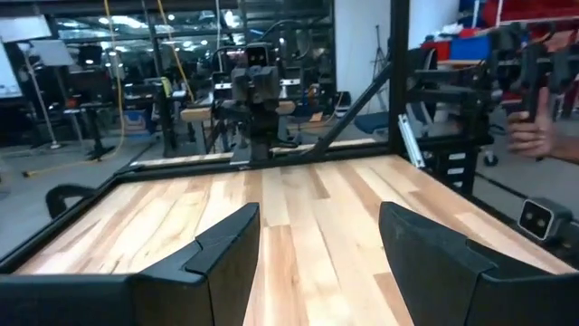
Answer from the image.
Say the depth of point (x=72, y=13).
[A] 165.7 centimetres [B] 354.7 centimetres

B

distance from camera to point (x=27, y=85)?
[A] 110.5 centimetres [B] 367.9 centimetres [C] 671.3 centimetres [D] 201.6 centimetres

B

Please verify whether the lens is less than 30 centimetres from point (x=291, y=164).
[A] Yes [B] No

B

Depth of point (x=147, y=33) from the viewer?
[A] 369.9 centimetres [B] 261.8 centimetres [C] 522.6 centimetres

A

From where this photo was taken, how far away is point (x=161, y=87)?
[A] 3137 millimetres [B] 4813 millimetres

A

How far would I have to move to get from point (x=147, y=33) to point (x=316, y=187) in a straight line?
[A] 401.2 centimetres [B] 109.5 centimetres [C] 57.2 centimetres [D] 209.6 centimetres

A

